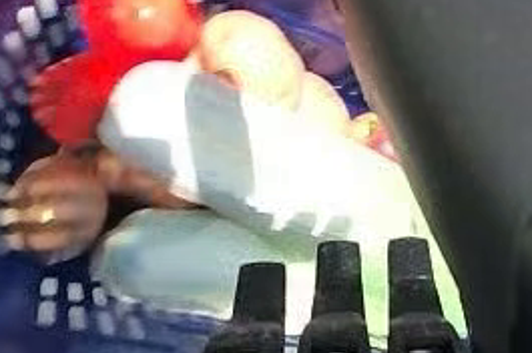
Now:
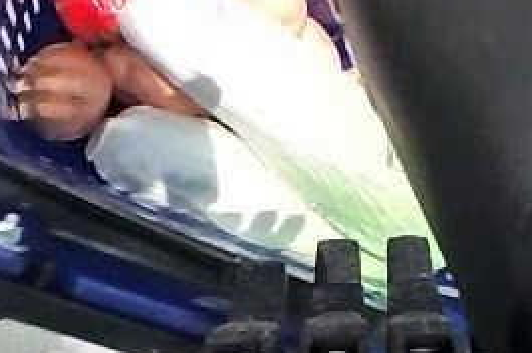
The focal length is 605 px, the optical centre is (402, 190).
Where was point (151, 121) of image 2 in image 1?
[154, 226]
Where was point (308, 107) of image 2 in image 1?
[317, 186]
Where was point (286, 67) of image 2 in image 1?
[288, 149]
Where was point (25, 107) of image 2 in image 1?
[15, 238]
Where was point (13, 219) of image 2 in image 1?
out of view
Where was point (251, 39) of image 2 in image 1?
[246, 126]
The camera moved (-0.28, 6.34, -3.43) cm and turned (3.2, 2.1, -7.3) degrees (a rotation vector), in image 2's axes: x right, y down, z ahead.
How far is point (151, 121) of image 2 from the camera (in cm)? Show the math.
In image 1: (154, 226)
Lens distortion: small
With the camera's turn undone = (154, 226) rotated by (-3.2, -2.1, 7.3) degrees = (122, 227)
Disparity in y = 227 - 121 = 106 px
Pixels from centre = 227 - 190 = 37 px
Depth = (focal length * move down - pixels from centre * move ahead) / disparity = (605 * 6.34 - 37 * (-3.43)) / 106 = (3835.7 - (-126.91)) / 106 = 3962.61 / 106 = 37.4 cm
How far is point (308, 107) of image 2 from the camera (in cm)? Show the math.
In image 1: (317, 186)
Lens distortion: small
With the camera's turn undone = (317, 186) rotated by (-3.2, -2.1, 7.3) degrees = (293, 208)
Disparity in y = 208 - 107 = 101 px
Pixels from centre = 208 - 190 = 18 px
Depth = (focal length * move down - pixels from centre * move ahead) / disparity = (605 * 6.34 - 18 * (-3.43)) / 101 = (3835.7 - (-61.74)) / 101 = 3897.44 / 101 = 38.6 cm
